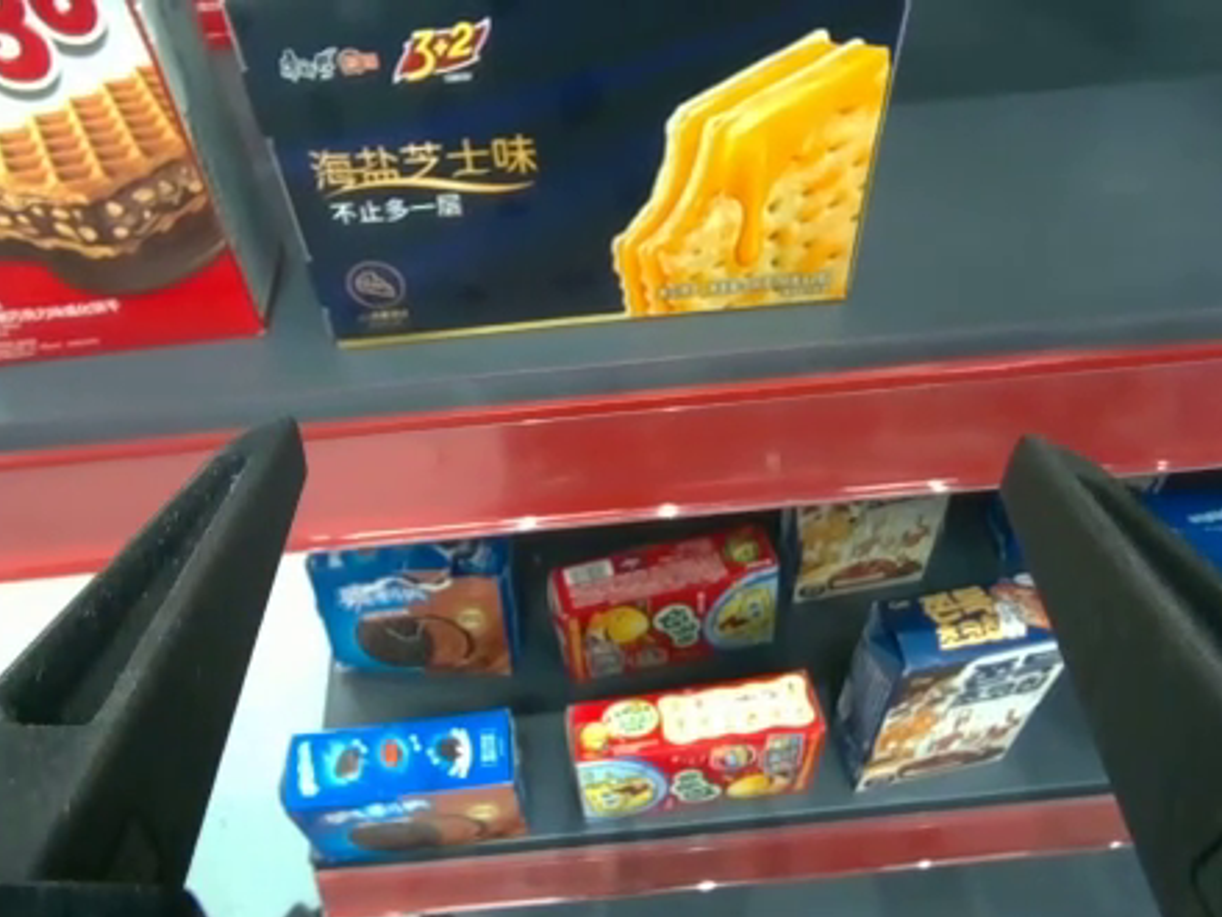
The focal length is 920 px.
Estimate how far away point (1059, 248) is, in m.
0.285
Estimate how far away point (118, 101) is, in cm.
21.7
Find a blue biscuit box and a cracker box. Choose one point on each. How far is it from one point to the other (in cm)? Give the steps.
Blue biscuit box: at (398, 787), depth ~ 49.4 cm
Cracker box: at (701, 746), depth ~ 52.3 cm
Gap in the image plane ~ 16.7 cm
Depth gap = 52.3 - 49.4 = 2.9 cm
Straight-line distance = sqrt(gap in the image plane**2 + depth gap**2) = sqrt(16.7**2 + 2.9**2) = 16.9 cm
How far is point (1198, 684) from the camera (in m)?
0.086
